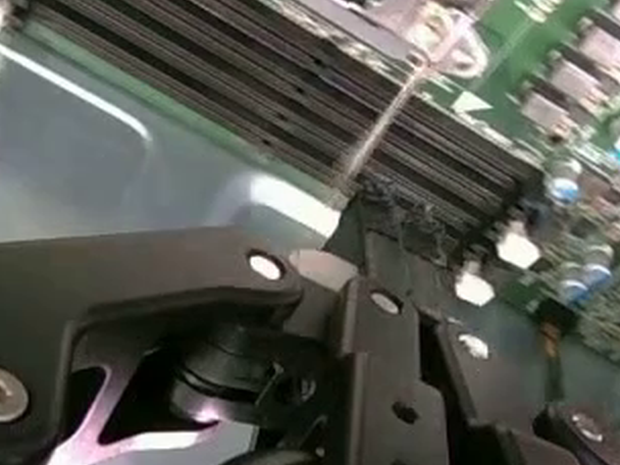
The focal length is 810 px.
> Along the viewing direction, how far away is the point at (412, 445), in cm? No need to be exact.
The point at (412, 445) sits about 9 centimetres away.
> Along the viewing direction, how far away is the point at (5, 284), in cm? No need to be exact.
The point at (5, 284) sits about 8 centimetres away.
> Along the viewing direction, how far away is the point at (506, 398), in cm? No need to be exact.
The point at (506, 398) sits about 12 centimetres away.
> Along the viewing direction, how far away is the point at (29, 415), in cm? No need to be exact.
The point at (29, 415) sits about 7 centimetres away.
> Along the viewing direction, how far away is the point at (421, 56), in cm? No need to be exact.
The point at (421, 56) sits about 20 centimetres away.
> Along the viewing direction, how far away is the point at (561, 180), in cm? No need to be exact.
The point at (561, 180) sits about 21 centimetres away.
